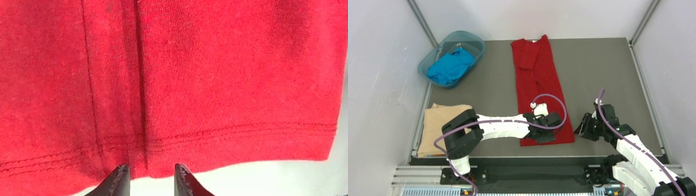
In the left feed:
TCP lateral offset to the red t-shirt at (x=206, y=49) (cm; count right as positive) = 2.6
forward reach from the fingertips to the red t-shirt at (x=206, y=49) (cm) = 3.9
